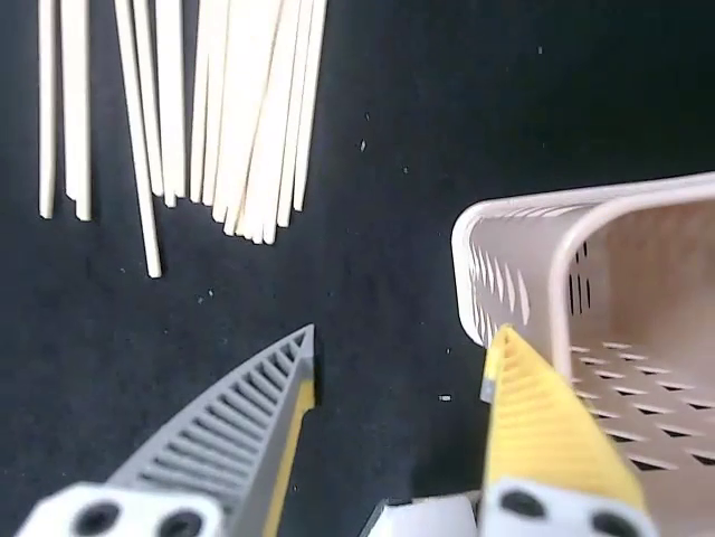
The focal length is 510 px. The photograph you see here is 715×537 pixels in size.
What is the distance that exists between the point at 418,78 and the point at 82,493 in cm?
22.7

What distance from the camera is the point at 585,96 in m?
0.244

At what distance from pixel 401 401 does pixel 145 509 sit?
21.2 centimetres

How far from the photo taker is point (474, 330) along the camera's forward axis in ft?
0.840

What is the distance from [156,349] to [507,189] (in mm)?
206

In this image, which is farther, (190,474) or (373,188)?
(373,188)

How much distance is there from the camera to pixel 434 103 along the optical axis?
0.251 meters

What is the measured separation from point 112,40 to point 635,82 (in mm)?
259

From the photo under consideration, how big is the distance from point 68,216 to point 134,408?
0.113 meters

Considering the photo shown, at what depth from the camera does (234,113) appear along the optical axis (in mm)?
259

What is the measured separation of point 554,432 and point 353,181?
0.184 metres

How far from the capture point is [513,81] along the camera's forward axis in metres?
0.246

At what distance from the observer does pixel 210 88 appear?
260 mm

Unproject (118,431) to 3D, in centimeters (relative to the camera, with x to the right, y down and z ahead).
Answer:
(-12.9, 9.7, 29.2)

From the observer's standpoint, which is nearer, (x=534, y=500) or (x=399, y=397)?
(x=534, y=500)

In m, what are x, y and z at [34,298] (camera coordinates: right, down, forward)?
(-0.175, 0.020, 0.286)

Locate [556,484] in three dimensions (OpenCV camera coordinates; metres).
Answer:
(0.033, 0.035, 0.080)

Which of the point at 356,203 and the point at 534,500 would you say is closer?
the point at 534,500

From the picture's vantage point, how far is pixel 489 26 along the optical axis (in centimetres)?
24.4

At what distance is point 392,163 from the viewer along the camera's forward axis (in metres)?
0.256

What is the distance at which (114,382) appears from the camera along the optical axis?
288 millimetres
